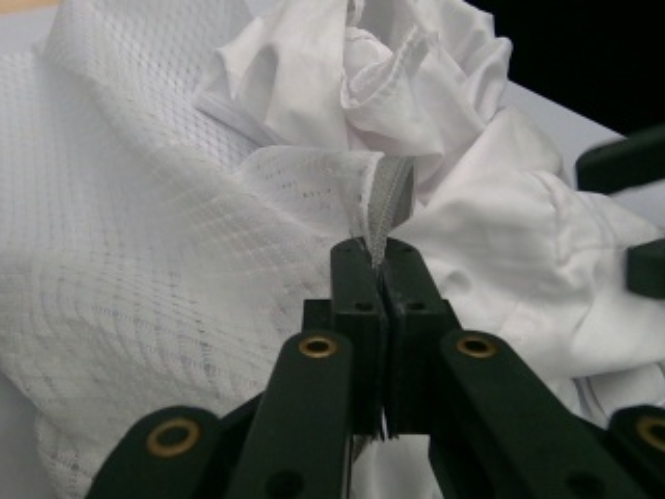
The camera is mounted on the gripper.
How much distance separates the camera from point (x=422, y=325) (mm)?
about 75 mm
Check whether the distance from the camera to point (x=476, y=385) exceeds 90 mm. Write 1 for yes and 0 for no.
0
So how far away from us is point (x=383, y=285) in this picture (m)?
about 0.089 m
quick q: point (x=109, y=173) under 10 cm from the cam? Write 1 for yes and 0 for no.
0
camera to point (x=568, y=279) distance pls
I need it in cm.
about 14.8 cm
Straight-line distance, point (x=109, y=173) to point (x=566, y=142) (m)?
about 0.311 m
